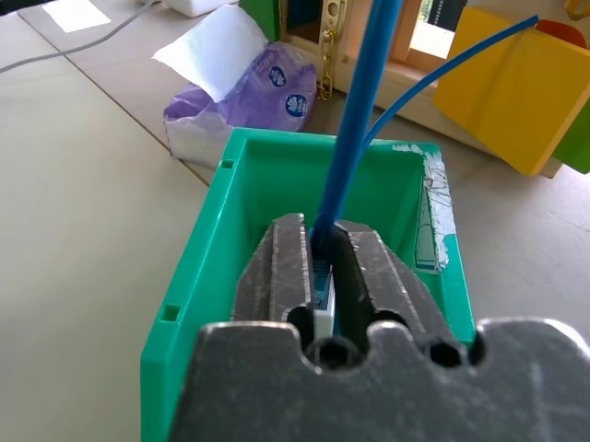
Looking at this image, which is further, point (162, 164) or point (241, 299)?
point (162, 164)

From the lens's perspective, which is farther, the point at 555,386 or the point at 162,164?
the point at 162,164

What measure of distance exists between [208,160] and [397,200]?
0.157m

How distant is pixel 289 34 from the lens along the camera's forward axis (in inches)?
13.99

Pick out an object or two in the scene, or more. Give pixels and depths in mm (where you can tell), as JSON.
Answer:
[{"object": "white coupler", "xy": [323, 324], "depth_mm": 99}, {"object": "blue cable", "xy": [355, 121]}]

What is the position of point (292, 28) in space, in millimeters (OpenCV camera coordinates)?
(3, -190, 357)

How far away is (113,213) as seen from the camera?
0.284 m

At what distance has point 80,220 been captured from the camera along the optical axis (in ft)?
0.917

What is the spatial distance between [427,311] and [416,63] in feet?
1.245

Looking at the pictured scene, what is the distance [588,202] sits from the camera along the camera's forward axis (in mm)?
291

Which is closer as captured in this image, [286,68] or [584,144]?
[584,144]

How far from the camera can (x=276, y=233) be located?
3.43 inches

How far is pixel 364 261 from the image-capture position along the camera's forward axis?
0.249 ft

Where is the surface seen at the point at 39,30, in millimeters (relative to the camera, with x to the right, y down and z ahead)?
(-358, -271, 513)

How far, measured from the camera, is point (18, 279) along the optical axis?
0.802 ft

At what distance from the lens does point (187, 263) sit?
0.156 meters

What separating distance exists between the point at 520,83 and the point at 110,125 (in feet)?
1.165

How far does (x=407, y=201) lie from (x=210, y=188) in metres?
0.113
